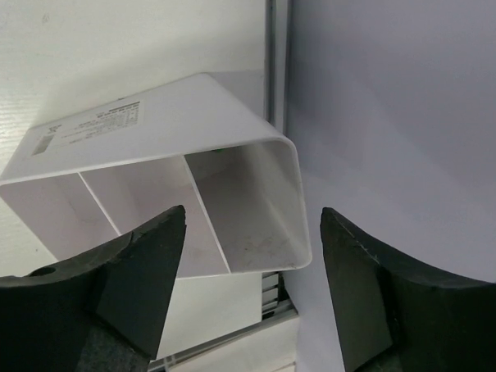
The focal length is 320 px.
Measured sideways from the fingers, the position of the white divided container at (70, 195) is 15 centimeters left.
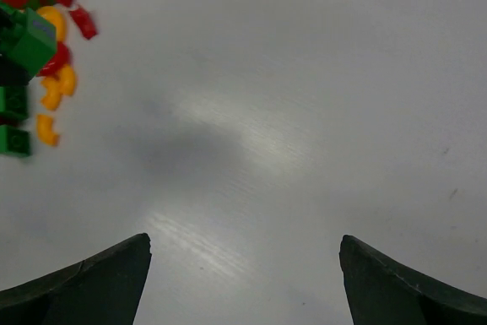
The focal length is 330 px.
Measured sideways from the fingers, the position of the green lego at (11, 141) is 28 centimeters left.
